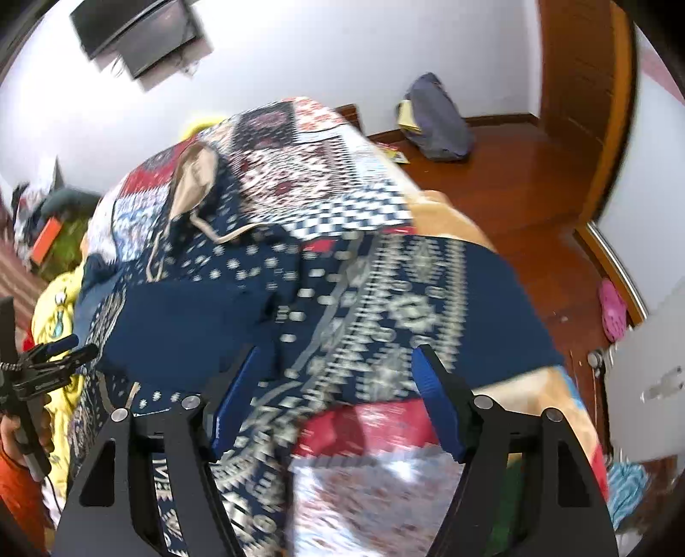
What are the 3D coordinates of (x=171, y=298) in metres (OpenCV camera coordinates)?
(-0.194, 0.018, 0.273)

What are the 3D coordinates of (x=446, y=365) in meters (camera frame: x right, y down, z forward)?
(0.079, 0.056, 0.166)

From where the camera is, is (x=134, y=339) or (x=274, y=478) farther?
(x=134, y=339)

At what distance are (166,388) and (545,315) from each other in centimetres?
93.6

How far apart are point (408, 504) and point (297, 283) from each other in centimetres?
19.9

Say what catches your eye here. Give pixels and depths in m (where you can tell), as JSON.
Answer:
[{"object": "pink slipper", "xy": [612, 309]}, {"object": "wooden floor", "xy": [513, 184], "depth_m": 0.971}, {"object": "brown wooden door", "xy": [582, 86]}, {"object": "grey-blue bag", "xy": [436, 120], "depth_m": 1.033}, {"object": "dark screen", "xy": [137, 34]}, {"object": "patchwork quilt", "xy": [342, 171], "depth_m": 0.402}]

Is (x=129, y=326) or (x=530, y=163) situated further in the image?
(x=530, y=163)

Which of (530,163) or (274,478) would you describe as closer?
(274,478)

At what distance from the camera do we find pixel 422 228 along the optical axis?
264mm

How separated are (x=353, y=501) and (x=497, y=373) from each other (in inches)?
5.31

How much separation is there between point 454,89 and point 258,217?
150.8 cm

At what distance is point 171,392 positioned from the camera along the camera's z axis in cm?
21.5

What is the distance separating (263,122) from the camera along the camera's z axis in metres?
0.510

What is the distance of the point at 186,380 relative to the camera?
0.720 ft

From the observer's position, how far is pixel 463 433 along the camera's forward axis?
0.200 ft

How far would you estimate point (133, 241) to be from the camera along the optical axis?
49.3 cm

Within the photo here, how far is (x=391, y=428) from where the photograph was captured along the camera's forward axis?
15.2 centimetres

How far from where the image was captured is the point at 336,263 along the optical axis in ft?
0.743
